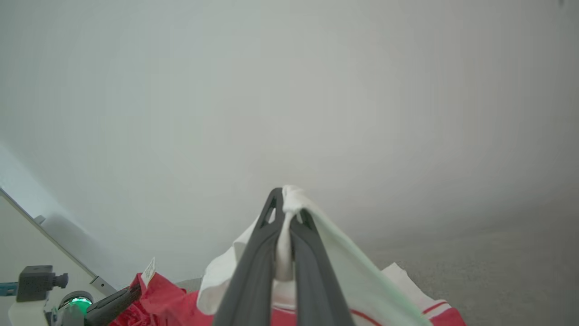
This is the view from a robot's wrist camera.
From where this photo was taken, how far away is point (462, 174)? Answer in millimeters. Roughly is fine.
About 363 millimetres.

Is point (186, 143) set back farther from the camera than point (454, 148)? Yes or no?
Yes.

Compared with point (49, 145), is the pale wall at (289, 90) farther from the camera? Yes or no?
No.

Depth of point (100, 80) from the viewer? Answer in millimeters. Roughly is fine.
About 529 millimetres.

